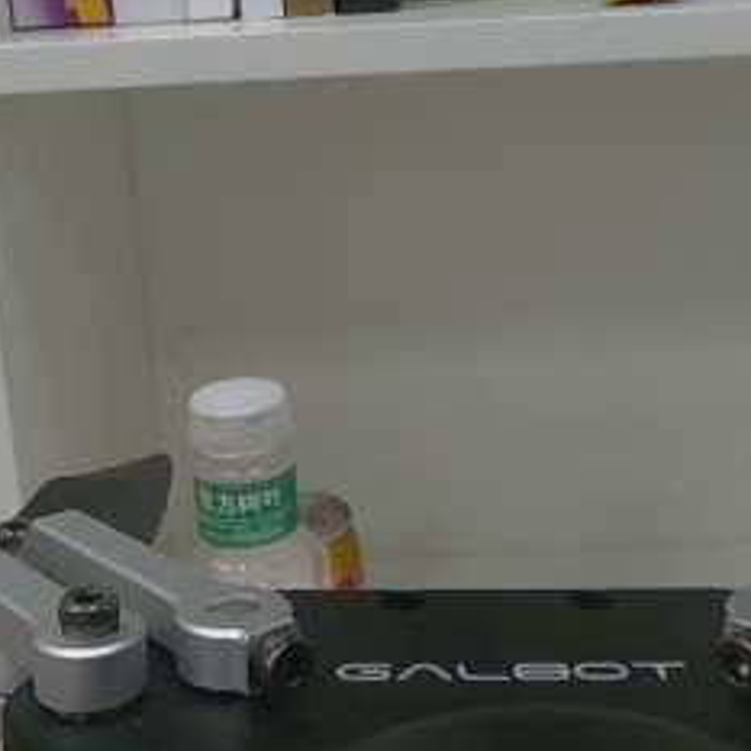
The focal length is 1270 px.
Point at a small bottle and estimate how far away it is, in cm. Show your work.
Position in the image: (246, 475)
Edges: (195, 497), (293, 480)
Apparent span = √((293 − 195)² + (497 − 480)²) = 99 px
Real span ≈ 3.9 cm
Distance = focal length × real span ÷ apparent span = 1270 × 3.9 ÷ 99 = 50.0 cm
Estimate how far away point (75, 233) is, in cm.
60.5
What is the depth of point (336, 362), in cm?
75.0
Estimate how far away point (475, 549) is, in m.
0.78
